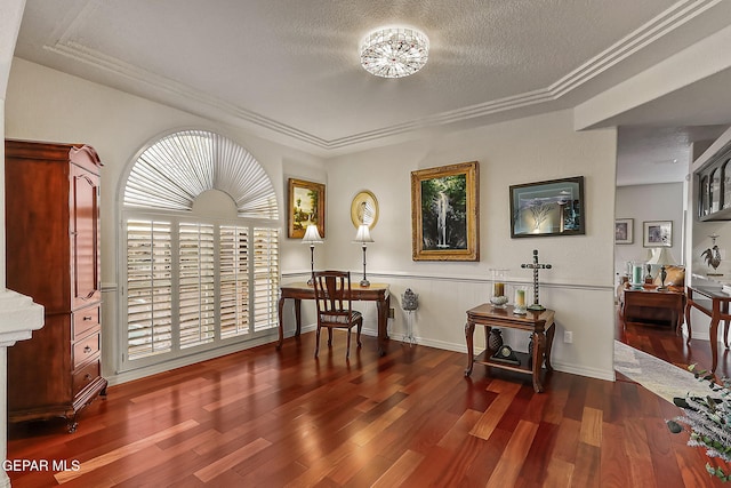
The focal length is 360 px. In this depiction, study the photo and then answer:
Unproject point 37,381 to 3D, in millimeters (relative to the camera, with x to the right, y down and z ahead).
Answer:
(-2107, 880, 2314)

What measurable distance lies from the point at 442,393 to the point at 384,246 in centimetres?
220

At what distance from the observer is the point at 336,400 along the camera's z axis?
2.84m

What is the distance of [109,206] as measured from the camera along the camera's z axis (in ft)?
10.1

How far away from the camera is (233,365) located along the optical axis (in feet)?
12.0

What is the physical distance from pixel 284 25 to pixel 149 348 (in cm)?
296

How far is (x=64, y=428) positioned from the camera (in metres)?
2.39

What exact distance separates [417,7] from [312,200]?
3263 millimetres

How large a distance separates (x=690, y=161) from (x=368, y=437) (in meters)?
5.23

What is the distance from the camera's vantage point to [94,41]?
244cm

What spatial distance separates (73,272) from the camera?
95.4 inches

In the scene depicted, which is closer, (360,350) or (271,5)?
(271,5)

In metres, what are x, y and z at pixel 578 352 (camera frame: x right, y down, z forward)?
(2.04, 1.04, 3.46)

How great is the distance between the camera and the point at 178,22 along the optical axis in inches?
87.3

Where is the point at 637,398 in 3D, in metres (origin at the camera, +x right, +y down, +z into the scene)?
(2.18, 1.23, 2.88)

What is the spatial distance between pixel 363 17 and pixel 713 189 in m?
4.22

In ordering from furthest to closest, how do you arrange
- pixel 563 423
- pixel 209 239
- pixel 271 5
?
pixel 209 239, pixel 563 423, pixel 271 5

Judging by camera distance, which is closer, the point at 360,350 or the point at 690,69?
the point at 690,69

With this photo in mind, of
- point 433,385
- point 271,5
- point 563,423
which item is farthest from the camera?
point 433,385

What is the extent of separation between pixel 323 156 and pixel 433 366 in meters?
3.22

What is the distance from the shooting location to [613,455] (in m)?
2.10

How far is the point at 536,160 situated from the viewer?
3.67 meters

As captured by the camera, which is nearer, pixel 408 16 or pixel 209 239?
pixel 408 16
